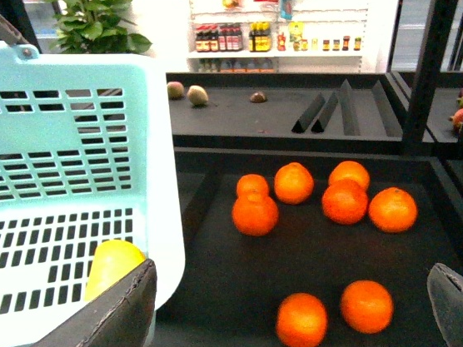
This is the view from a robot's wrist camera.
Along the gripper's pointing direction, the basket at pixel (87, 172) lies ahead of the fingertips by twelve inches.
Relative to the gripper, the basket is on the left.
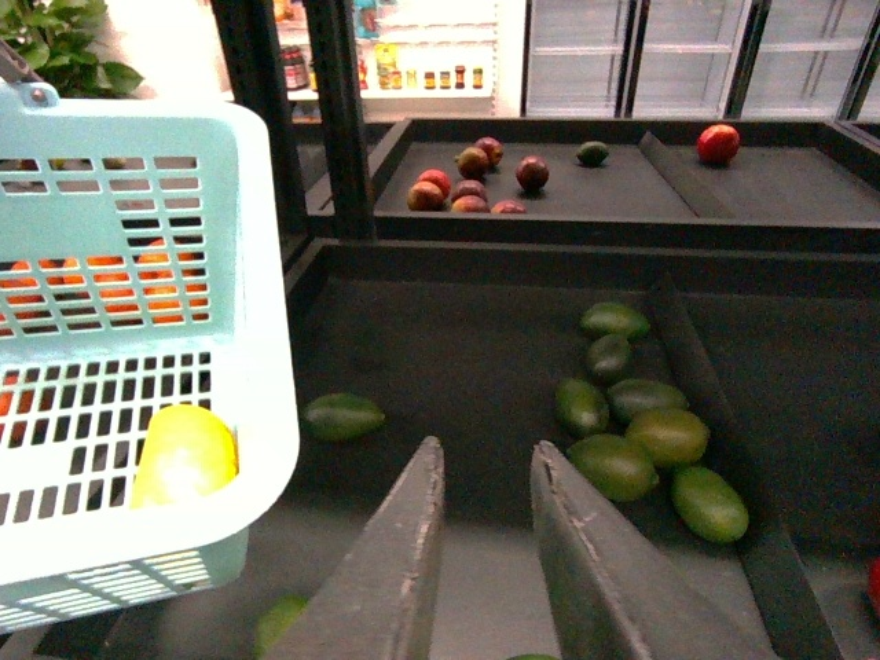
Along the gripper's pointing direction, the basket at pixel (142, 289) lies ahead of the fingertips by eleven inches.
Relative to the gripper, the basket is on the left.
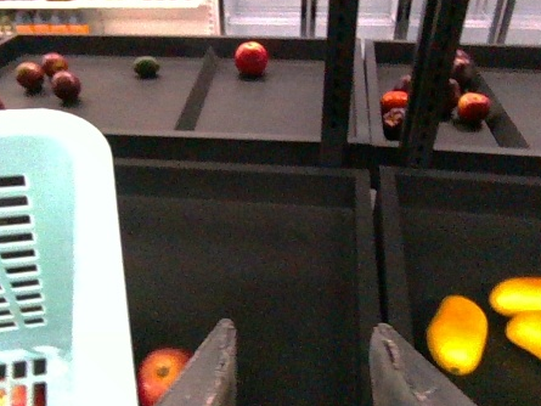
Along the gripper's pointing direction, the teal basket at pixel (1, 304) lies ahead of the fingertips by seven inches.
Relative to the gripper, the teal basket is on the left.
